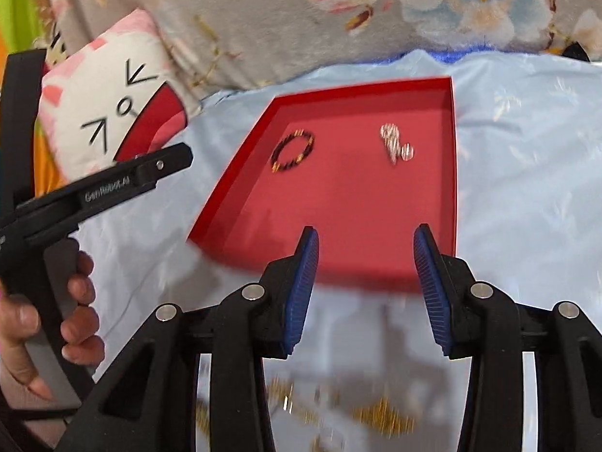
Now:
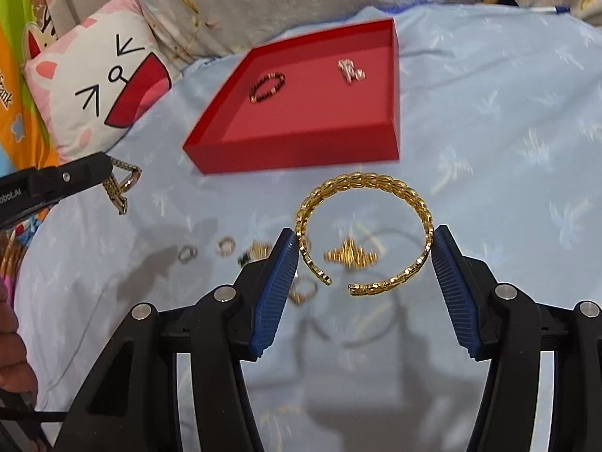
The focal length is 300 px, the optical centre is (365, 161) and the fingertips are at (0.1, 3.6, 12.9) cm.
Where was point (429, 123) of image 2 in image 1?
[491, 242]
